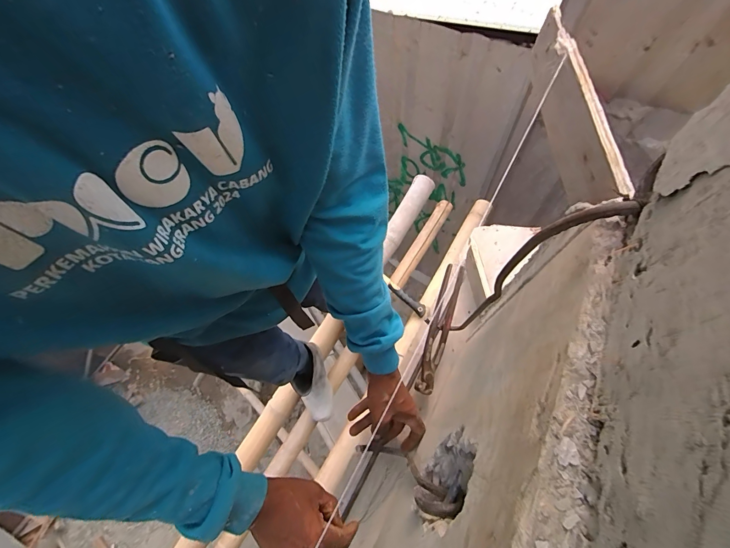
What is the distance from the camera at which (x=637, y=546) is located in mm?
108

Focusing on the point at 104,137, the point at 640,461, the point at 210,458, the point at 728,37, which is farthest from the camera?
the point at 728,37

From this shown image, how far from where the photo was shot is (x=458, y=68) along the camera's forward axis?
130.7 centimetres

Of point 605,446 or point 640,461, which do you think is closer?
point 640,461

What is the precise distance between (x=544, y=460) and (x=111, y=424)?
12.78 inches

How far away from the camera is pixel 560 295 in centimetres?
23.0

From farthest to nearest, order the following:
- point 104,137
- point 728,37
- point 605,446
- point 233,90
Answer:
1. point 728,37
2. point 233,90
3. point 104,137
4. point 605,446

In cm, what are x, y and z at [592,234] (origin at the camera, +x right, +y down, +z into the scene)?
(15.0, -2.6, 22.3)

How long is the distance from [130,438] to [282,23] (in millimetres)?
338

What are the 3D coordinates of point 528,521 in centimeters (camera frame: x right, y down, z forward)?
(7.1, 10.7, 14.6)

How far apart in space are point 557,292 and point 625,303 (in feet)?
0.226

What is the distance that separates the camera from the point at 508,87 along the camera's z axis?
125.6cm

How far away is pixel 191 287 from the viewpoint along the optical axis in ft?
1.025

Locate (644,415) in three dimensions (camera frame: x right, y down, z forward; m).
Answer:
(0.105, 0.053, 0.127)

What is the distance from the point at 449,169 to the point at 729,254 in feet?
5.708

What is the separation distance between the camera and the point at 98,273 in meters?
0.239

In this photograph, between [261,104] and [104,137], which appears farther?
[261,104]

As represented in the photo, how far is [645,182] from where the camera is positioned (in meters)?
0.195

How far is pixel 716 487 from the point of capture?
90 mm

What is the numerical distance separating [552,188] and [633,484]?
63.63 inches

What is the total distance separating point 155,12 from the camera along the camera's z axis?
149 mm

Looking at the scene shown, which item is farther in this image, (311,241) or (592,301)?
(311,241)

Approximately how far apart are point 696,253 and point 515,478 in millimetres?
128
